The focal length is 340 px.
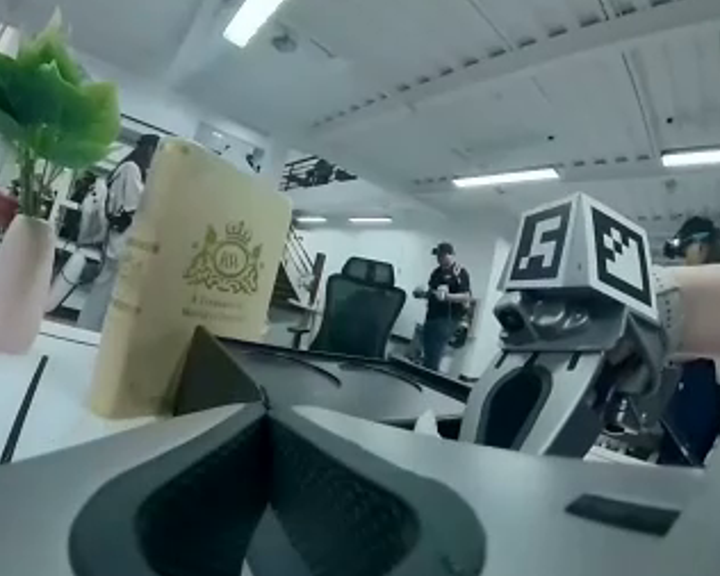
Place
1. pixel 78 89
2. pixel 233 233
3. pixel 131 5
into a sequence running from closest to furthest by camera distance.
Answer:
pixel 78 89 → pixel 233 233 → pixel 131 5

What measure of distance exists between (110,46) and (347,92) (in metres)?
2.68

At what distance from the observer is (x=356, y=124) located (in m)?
3.46

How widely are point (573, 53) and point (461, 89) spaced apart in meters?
0.92

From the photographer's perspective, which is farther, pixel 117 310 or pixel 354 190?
pixel 354 190

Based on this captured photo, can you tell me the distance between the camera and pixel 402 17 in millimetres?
2055

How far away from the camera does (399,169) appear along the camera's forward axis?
191.89 inches

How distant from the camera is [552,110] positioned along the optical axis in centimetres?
282.2

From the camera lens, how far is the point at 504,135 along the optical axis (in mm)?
3448

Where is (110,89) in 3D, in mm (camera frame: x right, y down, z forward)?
(-191, -153, 193)

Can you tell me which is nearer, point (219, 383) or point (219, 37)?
point (219, 383)

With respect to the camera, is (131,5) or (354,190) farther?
(354,190)

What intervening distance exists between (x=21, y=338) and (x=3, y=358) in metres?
0.03

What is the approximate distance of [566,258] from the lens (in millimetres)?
204

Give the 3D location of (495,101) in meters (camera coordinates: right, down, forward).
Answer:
(1.316, -1.644, 2.876)

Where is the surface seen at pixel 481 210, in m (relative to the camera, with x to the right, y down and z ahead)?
(1.899, -1.137, 5.245)

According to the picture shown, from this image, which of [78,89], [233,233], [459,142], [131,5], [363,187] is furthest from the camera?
[363,187]

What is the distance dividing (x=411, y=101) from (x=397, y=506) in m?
3.37

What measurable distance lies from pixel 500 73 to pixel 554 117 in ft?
3.28

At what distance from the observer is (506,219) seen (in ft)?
16.87

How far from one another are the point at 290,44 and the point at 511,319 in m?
2.58

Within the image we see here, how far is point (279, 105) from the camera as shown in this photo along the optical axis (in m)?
3.60

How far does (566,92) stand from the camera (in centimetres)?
252.5
